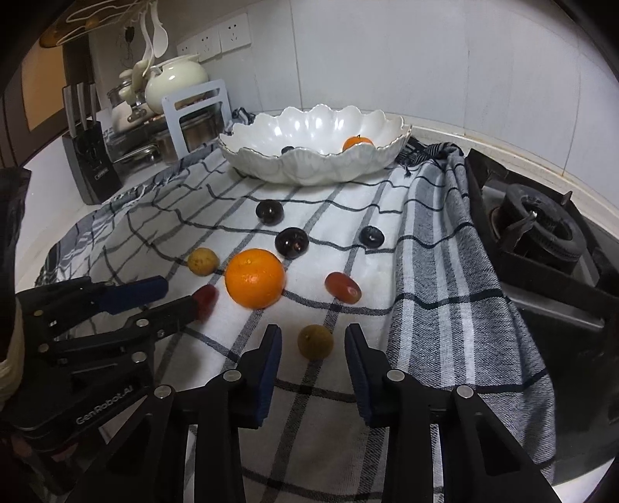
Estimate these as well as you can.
Measured point to point, the surface at 230,327 and the small yellow-brown fruit at 315,341 are 6.9 cm apart.
The picture puts the small yellow-brown fruit at 315,341 at a depth of 13.4 cm.
Measured from the camera, the surface at 187,90 is 33.2 cm away.
Between the surface at 171,236 and the surface at 339,131, the nearer to the camera turns out to be the surface at 171,236.
Seen from the camera, the surface at 506,193 lies at a depth of 17.8 cm.
Measured from the camera, the surface at 230,327 is 16.3 cm away.
